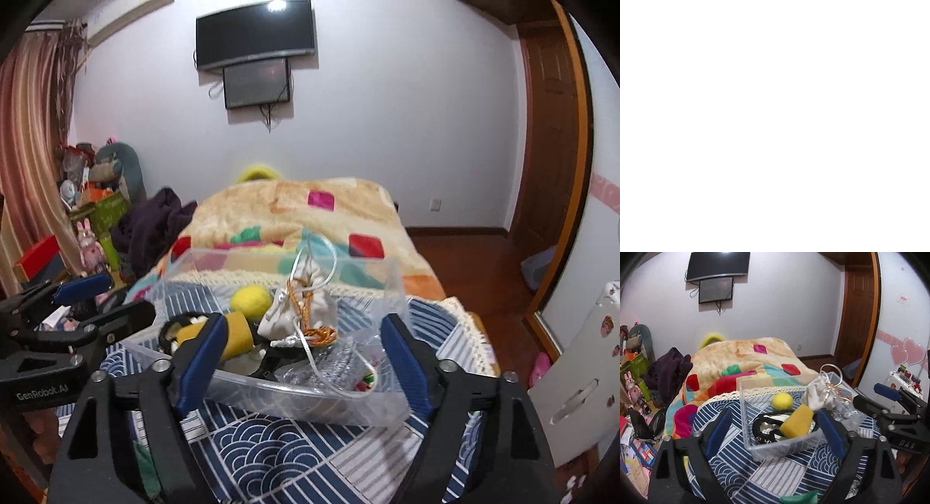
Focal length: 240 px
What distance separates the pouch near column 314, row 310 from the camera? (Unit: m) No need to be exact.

0.17 meters

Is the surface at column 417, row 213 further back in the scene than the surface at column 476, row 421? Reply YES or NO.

YES

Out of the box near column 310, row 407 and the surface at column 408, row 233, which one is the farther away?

The surface at column 408, row 233

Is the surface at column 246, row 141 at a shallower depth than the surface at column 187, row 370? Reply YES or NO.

NO

